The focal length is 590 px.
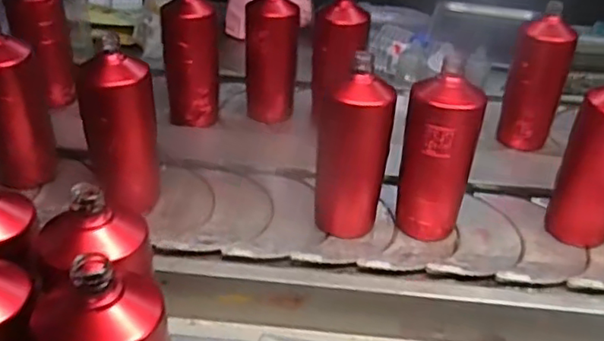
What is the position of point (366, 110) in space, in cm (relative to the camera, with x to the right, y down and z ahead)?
(7.1, -6.5, 65.1)

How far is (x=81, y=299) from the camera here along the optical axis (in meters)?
0.372

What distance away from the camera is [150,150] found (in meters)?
0.743

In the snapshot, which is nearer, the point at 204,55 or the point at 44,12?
the point at 204,55

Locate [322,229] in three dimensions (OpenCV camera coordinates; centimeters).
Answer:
(2.5, 7.2, 72.5)

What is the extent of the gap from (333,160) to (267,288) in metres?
0.163

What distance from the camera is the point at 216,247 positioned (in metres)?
0.684

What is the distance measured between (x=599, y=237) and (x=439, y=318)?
0.238 m

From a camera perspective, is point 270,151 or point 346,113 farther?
point 270,151

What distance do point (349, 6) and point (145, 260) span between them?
1.787 ft

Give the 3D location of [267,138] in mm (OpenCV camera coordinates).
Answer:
(-54, -49, 935)

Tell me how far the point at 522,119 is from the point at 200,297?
1.820 feet

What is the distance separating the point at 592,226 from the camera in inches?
27.88

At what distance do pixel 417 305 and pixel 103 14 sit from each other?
101.7 centimetres

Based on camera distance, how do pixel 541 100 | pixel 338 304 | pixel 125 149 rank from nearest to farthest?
pixel 338 304 → pixel 125 149 → pixel 541 100

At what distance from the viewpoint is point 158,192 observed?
784mm

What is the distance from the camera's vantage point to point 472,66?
1084mm

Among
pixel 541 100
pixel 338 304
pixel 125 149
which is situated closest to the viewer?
pixel 338 304

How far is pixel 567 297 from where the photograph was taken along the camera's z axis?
0.640m

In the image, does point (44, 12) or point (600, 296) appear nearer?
point (600, 296)

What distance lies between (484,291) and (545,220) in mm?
167

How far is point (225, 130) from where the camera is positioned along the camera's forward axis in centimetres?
95.9

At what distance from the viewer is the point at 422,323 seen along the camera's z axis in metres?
0.644
